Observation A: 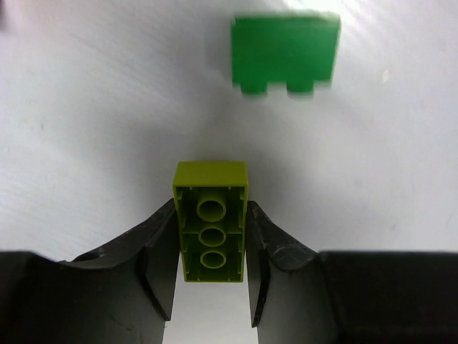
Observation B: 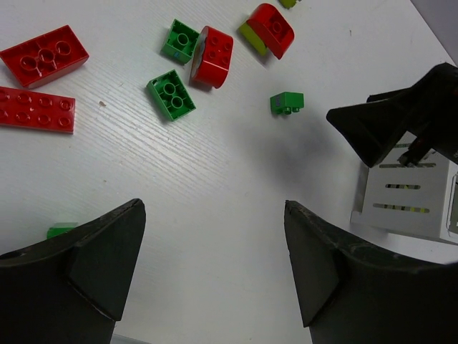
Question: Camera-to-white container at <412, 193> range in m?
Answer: ~0.385 metres.

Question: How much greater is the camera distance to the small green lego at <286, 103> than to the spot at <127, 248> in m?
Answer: ~0.236 metres.

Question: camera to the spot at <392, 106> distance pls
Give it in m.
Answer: ~0.246 metres.

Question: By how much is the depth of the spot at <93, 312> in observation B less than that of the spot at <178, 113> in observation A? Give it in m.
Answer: 0.034 metres.

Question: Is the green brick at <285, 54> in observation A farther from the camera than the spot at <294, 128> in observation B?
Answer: No.

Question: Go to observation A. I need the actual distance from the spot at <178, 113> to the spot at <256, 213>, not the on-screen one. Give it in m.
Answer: ~0.056 metres.

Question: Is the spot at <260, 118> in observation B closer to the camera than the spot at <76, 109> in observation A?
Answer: No.

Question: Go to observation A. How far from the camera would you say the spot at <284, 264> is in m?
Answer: ~0.066 metres.

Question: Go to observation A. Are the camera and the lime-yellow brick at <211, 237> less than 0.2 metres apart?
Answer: Yes.

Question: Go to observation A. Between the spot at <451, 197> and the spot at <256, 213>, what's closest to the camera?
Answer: The spot at <256, 213>.

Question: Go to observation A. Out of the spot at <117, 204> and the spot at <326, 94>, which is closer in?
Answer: The spot at <326, 94>.

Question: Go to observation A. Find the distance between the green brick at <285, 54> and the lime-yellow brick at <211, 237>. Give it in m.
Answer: ~0.088 metres.

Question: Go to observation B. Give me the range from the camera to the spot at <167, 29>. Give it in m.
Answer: ~0.320 metres.

